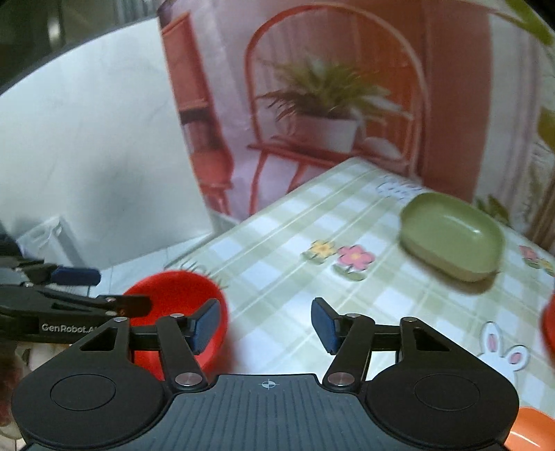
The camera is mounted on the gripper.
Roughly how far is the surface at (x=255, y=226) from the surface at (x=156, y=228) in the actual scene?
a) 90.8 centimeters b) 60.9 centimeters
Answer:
a
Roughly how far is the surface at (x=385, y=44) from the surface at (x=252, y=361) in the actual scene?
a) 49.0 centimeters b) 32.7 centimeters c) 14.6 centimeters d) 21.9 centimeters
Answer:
a
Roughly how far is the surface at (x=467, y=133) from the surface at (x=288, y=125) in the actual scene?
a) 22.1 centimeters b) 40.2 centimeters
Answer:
b
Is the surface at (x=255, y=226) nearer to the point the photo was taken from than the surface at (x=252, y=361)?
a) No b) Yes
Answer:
a
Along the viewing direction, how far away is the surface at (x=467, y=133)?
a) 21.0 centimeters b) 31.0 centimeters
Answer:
b
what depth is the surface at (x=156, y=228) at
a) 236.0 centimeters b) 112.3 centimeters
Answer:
b
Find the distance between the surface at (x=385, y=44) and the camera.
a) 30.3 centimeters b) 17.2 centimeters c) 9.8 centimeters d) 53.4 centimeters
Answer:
a
